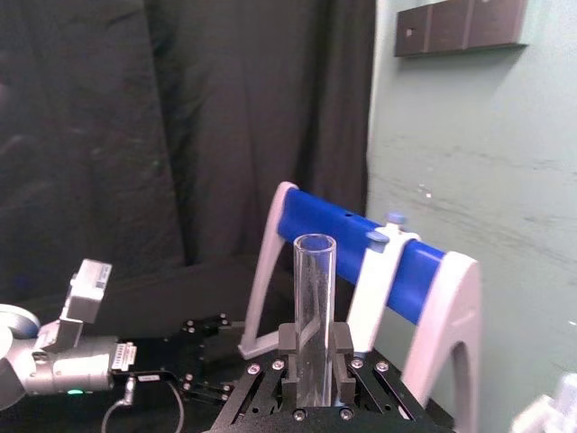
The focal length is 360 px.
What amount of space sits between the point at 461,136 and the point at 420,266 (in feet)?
1.577

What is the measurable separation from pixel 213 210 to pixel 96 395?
0.447 metres

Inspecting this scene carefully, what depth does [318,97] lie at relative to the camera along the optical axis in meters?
0.828

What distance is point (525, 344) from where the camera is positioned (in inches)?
25.74

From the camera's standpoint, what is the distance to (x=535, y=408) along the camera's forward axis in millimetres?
253

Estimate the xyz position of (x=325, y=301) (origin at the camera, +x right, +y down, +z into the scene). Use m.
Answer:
(0.014, 0.033, 0.138)

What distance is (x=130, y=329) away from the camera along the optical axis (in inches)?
24.86

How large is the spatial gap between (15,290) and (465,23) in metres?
1.000

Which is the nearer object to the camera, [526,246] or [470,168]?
[526,246]

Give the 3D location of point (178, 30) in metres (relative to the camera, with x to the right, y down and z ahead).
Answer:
(-0.211, -0.359, 0.676)

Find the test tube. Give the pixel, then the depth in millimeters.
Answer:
(313, 311), 139 millimeters

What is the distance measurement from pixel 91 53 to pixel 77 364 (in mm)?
530

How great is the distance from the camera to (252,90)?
768 millimetres

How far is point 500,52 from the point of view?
1.968 ft

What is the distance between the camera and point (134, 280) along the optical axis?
774 millimetres

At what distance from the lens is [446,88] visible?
2.285 feet

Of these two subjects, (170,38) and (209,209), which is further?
(209,209)

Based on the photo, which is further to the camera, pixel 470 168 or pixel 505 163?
pixel 470 168
